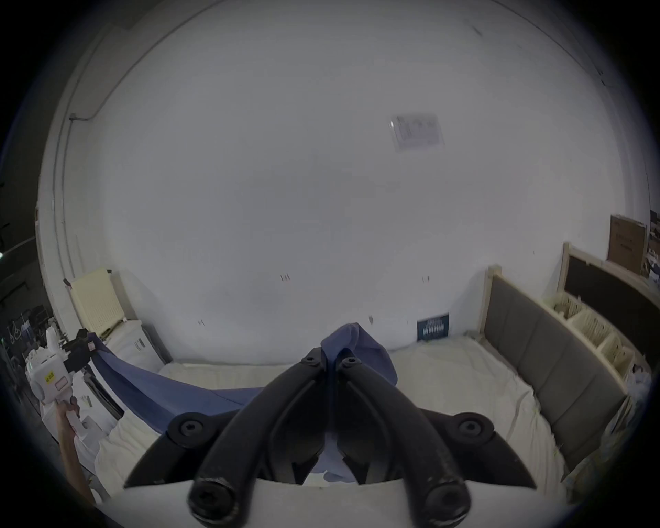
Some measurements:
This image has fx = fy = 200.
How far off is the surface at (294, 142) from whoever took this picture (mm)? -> I'd estimate 677mm.
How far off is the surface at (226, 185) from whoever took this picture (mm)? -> I'd estimate 748mm.
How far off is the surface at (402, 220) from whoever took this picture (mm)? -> I'd estimate 735mm.
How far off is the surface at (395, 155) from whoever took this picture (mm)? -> I'd estimate 661mm.
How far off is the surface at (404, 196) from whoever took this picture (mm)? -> I'd estimate 706mm.
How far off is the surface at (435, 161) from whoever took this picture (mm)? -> I'd estimate 648mm.
